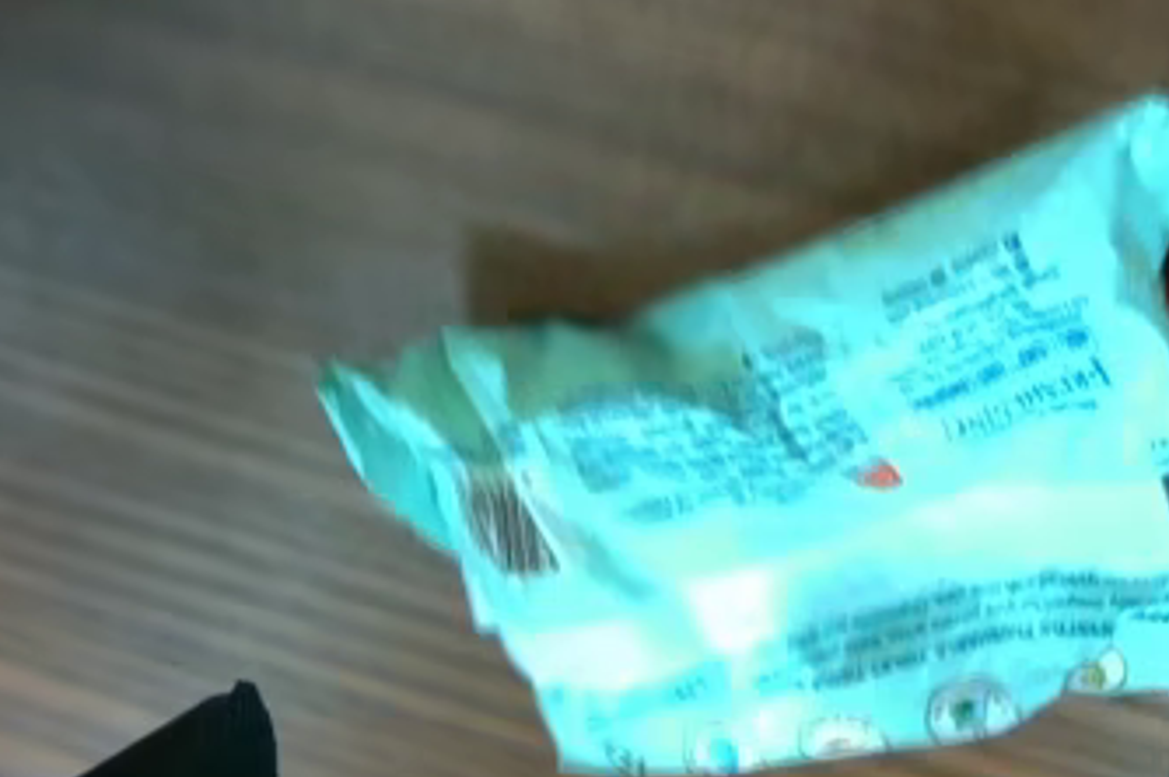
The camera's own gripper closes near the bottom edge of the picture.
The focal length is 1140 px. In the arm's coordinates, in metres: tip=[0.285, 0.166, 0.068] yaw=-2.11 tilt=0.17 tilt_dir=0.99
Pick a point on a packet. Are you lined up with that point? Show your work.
Packet: at (820, 509)
Where the gripper would land: (789, 457)
Error right in the image ≈ 0.004 m
Error up in the image ≈ -0.007 m
Image right, in the arm's axes = (cos(yaw), sin(yaw)) = (cos(-2.11), sin(-2.11)) = (-0.513, -0.858)
Image up, in the arm's axes = (-sin(yaw), cos(yaw)) = (0.858, -0.513)
Move = error right × image right + error up × image up = 0.004 × (-0.513, -0.858) + (-0.007) × (0.858, -0.513) = (-0.008, 0.000) m
Target = tip + move = (0.285, 0.166) + (-0.008, 0.000) = (0.277, 0.166) m
Length of the move = √((-0.008)² + 0.000²) = 0.008 m
Lined up (within 0.02 m)? 0.008 < 0.02, so yes
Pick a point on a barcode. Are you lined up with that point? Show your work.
Barcode: at (502, 526)
Where the gripper would land: (789, 457)
Error right in the image ≈ -0.037 m
Error up in the image ≈ -0.013 m
Image right, in the arm's axes = (cos(yaw), sin(yaw)) = (cos(-2.11), sin(-2.11)) = (-0.513, -0.858)
Image up, in the arm's axes = (-sin(yaw), cos(yaw)) = (0.858, -0.513)
Move = error right × image right + error up × image up = -0.037 × (-0.513, -0.858) + (-0.013) × (0.858, -0.513) = (0.008, 0.038) m
Target = tip + move = (0.285, 0.166) + (0.008, 0.038) = (0.293, 0.204) m
Length of the move = √(0.008² + 0.038²) = 0.039 m
Lined up (within 0.02 m)? 0.039 ≥ 0.02, so no
